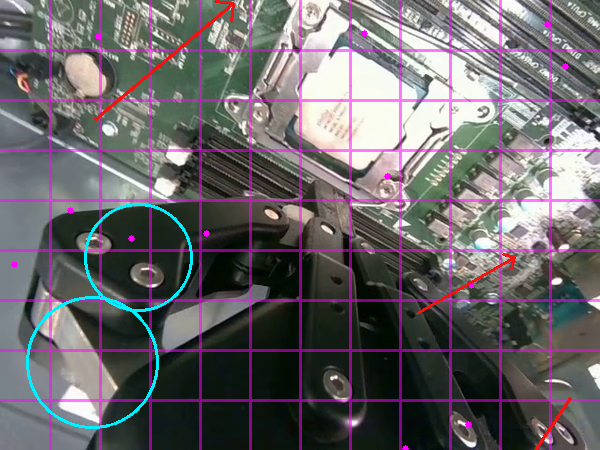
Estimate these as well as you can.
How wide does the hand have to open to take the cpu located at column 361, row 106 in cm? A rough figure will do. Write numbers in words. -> five centimetres
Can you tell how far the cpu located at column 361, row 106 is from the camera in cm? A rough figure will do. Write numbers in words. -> sixteen centimetres
